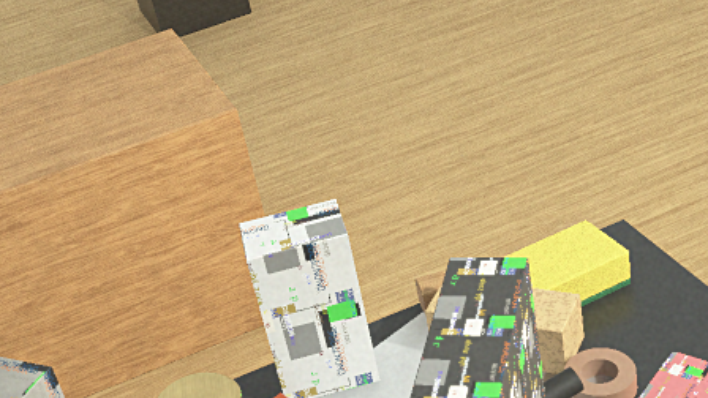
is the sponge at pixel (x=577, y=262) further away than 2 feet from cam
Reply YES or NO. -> YES
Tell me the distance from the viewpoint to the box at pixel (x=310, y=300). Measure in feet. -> 3.4 feet
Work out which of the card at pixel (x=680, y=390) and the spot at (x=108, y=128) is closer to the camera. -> the card at pixel (x=680, y=390)
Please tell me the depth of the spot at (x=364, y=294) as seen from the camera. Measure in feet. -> 8.2 feet
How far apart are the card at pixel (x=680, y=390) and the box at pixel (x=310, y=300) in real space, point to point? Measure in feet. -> 1.1 feet
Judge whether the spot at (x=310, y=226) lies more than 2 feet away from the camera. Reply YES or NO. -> YES
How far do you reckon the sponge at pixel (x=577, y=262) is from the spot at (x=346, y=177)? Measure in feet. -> 5.9 feet
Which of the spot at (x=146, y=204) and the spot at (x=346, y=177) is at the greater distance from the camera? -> the spot at (x=346, y=177)
